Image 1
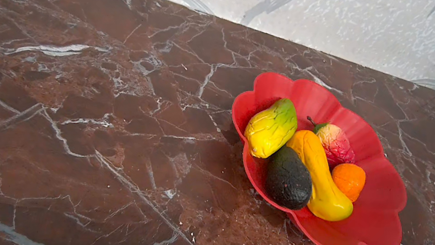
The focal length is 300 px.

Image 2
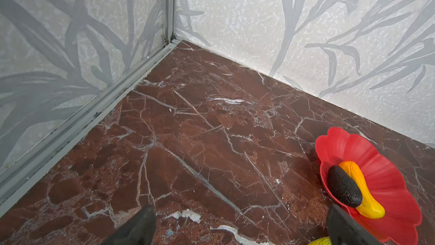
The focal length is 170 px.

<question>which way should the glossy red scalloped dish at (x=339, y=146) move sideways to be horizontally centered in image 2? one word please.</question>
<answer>left</answer>
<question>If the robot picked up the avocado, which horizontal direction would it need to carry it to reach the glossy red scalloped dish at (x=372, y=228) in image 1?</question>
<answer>right</answer>
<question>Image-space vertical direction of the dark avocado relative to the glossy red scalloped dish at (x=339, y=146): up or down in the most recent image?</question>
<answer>down</answer>
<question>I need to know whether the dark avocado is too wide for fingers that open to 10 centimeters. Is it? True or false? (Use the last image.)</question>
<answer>false</answer>
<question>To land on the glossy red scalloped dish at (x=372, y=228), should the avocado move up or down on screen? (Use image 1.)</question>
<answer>down</answer>
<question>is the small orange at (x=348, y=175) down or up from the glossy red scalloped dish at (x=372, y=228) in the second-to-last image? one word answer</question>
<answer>up</answer>
